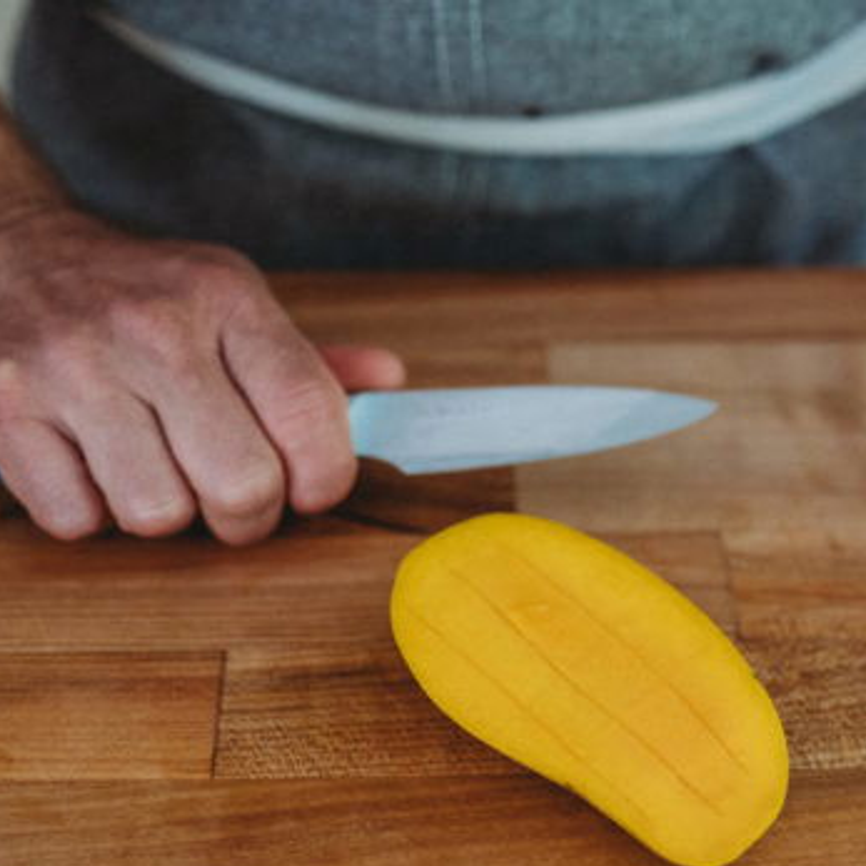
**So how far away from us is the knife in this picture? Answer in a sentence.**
In this image, the depth of the knife is roughly 52.2 centimeters.

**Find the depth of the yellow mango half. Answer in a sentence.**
By my estimate, the yellow mango half is 42.7 centimeters from the camera.

